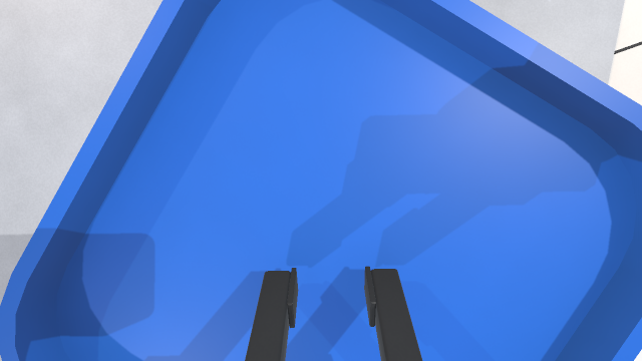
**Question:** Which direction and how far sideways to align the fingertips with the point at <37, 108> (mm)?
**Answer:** 124 millimeters to the left

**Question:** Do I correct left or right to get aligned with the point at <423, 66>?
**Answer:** Right

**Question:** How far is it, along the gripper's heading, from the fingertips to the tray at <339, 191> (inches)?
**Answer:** Around 0.8 inches

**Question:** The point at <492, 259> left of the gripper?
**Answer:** No

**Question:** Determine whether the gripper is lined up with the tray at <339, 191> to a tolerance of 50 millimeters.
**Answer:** Yes

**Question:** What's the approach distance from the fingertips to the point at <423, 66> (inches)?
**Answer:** Around 1.6 inches

